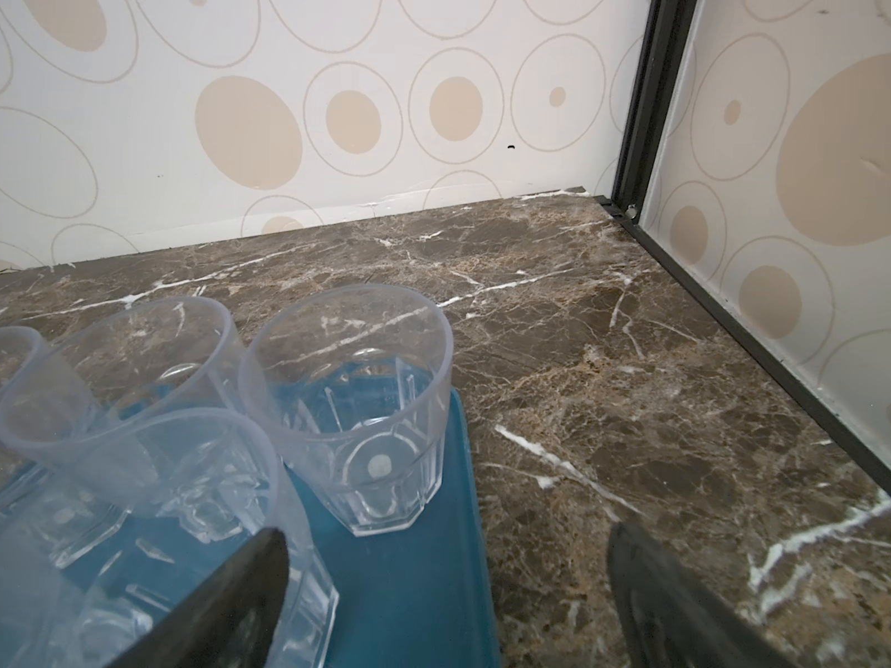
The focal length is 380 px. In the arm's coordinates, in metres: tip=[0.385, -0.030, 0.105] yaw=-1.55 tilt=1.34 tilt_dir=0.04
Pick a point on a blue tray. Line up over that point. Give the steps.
Blue tray: pixel (413, 576)
Spot straight below the gripper: (468, 646)
Gap right in the image ≈ -0.024 m
Gap up in the image ≈ 0.023 m
Image right, in the arm's axes = (cos(yaw), sin(yaw)) = (cos(-1.55), sin(-1.55)) = (0.021, -1.000)
Image up, in the arm's axes = (-sin(yaw), cos(yaw)) = (1.000, 0.021)
Move = gap right × image right + gap up × image up = -0.024 × (0.021, -1.000) + 0.023 × (1.000, 0.021) = (0.022, 0.024) m
New position = tip + move = (0.385, -0.030) + (0.022, 0.024) = (0.407, -0.006) m
Distance to move = √(0.022² + 0.024²) = 0.033 m
Lined up already (within 0.02 m)? 0.033 ≥ 0.02, so no
